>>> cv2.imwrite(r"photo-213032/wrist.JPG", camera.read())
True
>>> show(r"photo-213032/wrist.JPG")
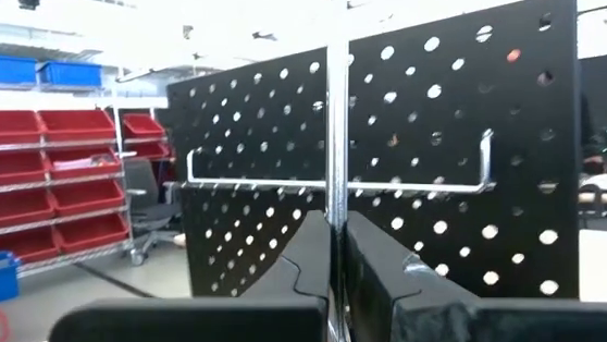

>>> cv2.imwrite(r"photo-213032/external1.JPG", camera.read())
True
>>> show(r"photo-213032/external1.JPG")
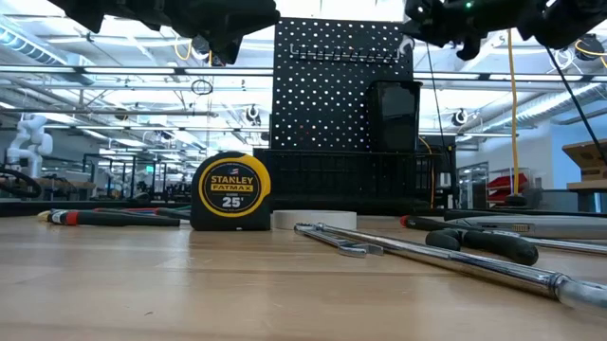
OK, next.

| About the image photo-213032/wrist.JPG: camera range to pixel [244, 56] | 4026 mm |
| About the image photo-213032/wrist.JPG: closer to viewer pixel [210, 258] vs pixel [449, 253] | pixel [449, 253] |
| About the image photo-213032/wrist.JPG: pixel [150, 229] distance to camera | 3686 mm |
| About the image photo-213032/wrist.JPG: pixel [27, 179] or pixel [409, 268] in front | pixel [409, 268] |
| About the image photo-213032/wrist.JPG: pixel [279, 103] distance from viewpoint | 257 mm |
